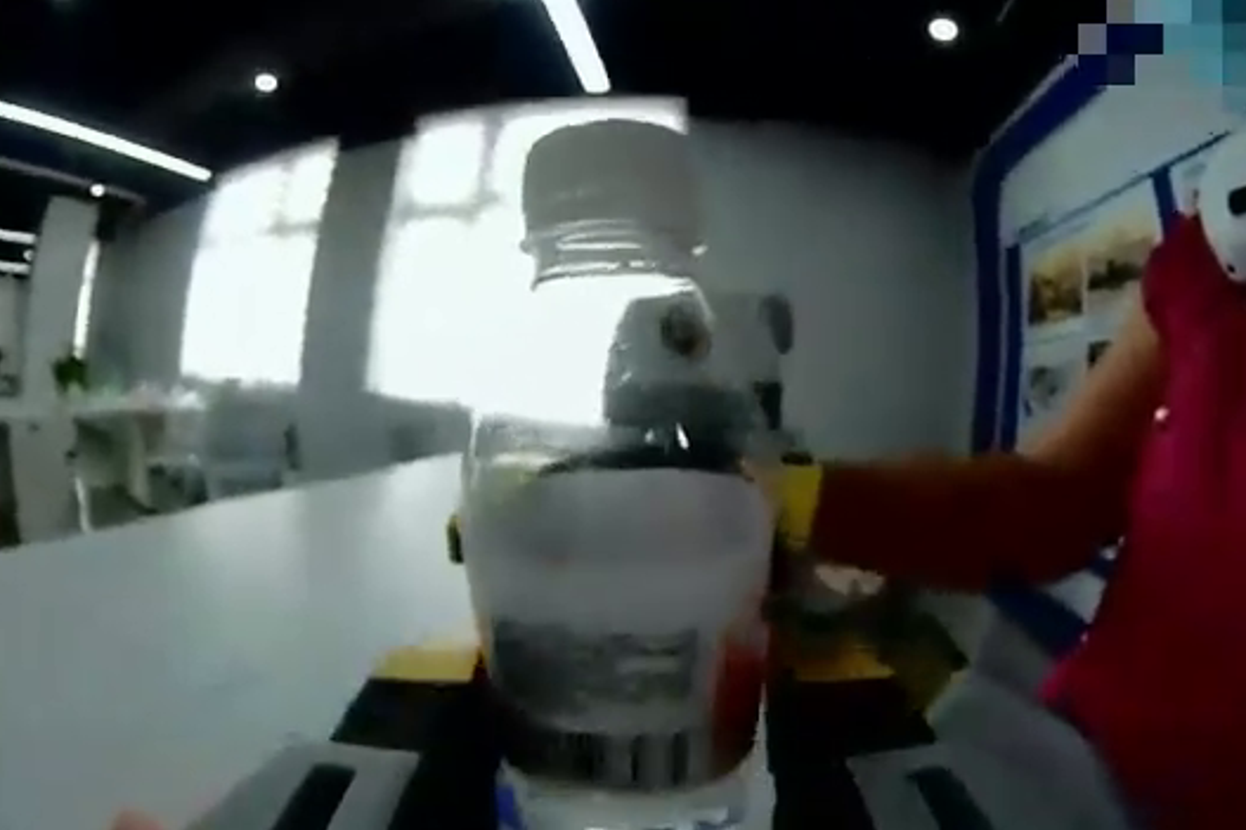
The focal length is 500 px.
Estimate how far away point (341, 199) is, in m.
2.696
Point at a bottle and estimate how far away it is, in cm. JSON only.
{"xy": [615, 509], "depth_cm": 6.8}
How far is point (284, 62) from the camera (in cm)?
208.0
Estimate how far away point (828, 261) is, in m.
2.192
